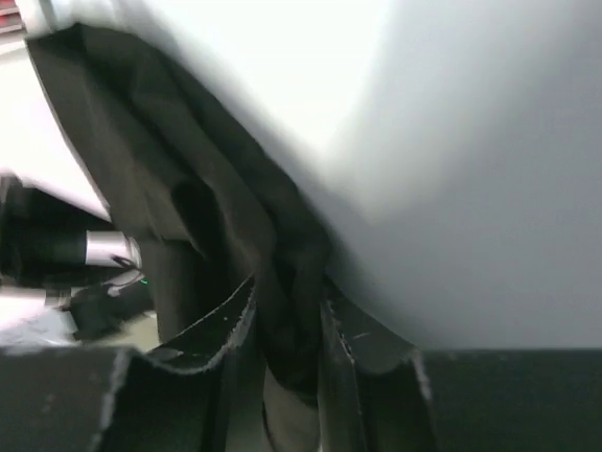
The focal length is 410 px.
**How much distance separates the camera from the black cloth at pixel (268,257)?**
about 149 mm

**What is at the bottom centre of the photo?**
dark gripper fingers

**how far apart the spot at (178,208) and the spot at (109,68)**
about 88 mm

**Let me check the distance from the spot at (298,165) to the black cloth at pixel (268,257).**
about 35 mm

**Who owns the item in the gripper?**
can't tell from the photo

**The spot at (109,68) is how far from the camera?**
about 200 mm

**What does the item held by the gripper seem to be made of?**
It seems to be made of dark fabric.

